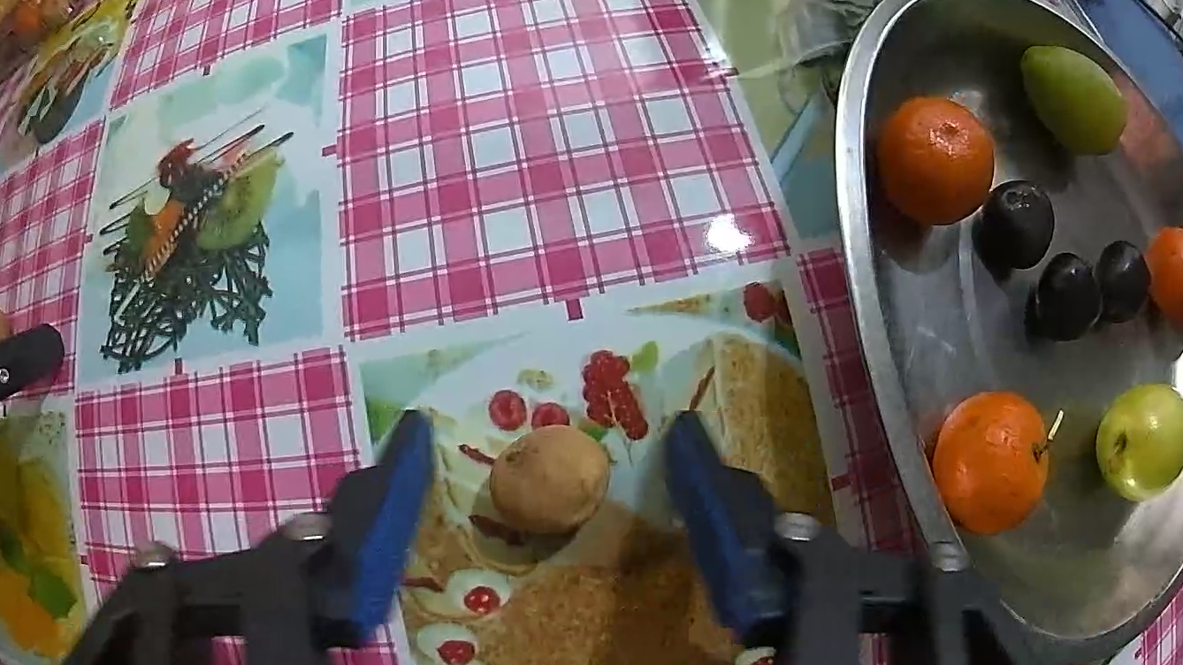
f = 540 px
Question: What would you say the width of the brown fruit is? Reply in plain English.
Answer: The true width of the brown fruit is 26 millimeters.

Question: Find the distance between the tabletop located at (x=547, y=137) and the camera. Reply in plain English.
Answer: In camera coordinates, the tabletop has a depth of 152 millimeters.

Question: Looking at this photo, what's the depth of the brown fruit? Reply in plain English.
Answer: Along the camera's viewing axis, the brown fruit is 107 millimeters out.

